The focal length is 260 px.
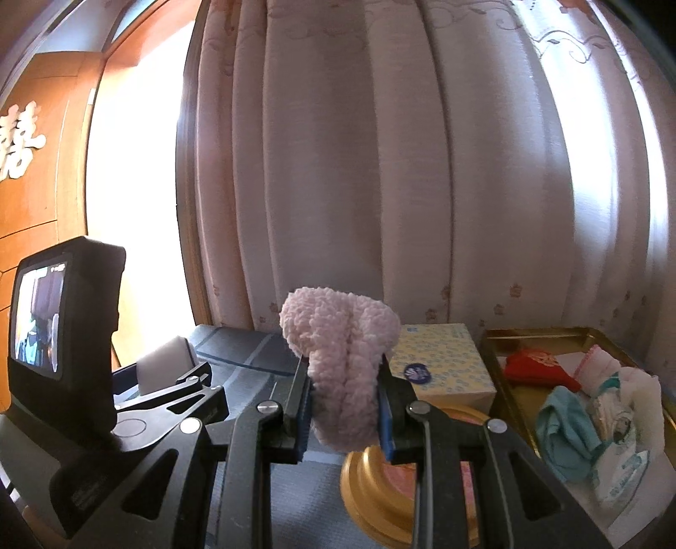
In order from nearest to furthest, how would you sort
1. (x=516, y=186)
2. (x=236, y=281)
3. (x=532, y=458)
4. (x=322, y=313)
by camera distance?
(x=532, y=458) < (x=322, y=313) < (x=516, y=186) < (x=236, y=281)

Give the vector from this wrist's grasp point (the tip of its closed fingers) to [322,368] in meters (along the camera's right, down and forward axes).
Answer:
(-0.008, -0.007, -0.033)

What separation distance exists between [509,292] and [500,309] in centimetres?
2.8

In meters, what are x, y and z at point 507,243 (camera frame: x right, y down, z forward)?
(0.208, -0.058, 0.272)

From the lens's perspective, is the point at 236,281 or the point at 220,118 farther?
the point at 236,281

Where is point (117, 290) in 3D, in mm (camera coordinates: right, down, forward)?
(-93, 0, 79)

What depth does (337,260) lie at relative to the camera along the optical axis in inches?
13.16

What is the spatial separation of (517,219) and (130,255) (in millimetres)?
1245

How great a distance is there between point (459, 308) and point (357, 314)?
0.26 metres

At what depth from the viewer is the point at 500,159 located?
0.778 ft

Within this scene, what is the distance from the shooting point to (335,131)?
27.3cm

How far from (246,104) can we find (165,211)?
0.51 metres

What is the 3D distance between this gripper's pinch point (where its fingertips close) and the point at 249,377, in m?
0.20

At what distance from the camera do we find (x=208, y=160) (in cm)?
30.2

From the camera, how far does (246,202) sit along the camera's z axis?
0.32 metres

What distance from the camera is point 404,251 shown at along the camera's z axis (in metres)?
0.30

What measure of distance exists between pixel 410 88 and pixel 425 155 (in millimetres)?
88

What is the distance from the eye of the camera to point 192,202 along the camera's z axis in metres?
0.42

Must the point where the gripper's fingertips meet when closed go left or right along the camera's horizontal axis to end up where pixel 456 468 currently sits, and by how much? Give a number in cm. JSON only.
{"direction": "right", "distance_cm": 2.7}

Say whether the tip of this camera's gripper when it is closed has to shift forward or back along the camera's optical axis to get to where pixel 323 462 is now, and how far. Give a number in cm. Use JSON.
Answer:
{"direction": "forward", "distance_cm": 4.5}

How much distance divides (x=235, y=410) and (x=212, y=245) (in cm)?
24.2

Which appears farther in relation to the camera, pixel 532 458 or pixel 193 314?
pixel 193 314

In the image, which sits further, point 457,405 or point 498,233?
point 498,233

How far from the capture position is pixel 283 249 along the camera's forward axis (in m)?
0.33

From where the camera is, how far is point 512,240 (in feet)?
0.88

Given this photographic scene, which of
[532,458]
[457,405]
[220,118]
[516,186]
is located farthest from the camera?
[220,118]

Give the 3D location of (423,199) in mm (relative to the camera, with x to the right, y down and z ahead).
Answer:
(96, -104, 276)
